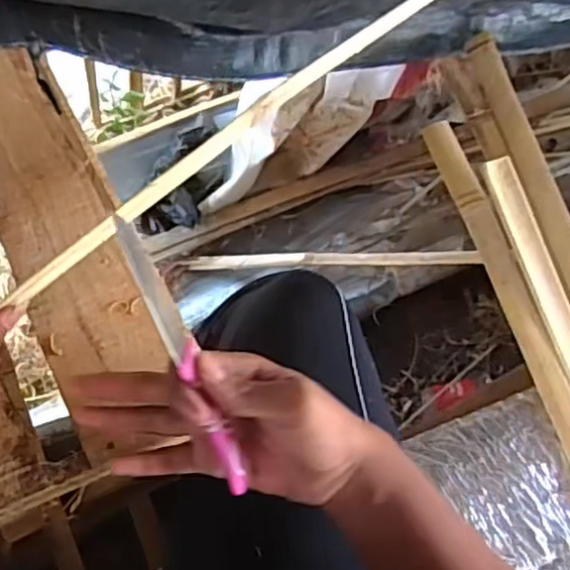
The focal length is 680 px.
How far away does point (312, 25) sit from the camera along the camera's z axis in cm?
79.1

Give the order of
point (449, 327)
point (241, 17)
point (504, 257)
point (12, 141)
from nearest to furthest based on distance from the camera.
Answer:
1. point (12, 141)
2. point (241, 17)
3. point (504, 257)
4. point (449, 327)

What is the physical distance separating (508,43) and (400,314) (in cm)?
47.6

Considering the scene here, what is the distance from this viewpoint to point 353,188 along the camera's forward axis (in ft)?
4.270

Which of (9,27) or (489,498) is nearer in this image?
(9,27)

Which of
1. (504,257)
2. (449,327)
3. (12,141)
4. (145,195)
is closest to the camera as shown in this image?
(145,195)

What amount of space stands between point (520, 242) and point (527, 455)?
202 mm

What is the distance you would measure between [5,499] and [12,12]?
38.8 cm

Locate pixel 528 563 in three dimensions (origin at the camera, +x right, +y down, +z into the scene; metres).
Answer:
(0.212, 0.248, 0.618)

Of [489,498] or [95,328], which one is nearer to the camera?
[95,328]

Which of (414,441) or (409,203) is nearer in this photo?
(414,441)

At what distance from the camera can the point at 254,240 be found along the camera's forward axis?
4.288 feet

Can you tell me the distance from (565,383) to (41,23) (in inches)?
22.33

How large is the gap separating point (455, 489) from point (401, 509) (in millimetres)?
261

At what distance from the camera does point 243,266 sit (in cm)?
120.1

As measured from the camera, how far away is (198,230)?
1.209m

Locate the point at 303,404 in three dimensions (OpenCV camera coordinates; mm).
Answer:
(9, 65, 367)

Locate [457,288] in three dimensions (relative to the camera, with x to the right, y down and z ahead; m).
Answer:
(0.283, 0.012, 1.214)

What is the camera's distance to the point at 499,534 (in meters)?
0.625

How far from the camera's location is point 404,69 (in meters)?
1.001

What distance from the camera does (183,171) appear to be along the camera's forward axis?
18.50 inches

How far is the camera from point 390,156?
50.68 inches

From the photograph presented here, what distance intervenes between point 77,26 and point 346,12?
1.011 ft
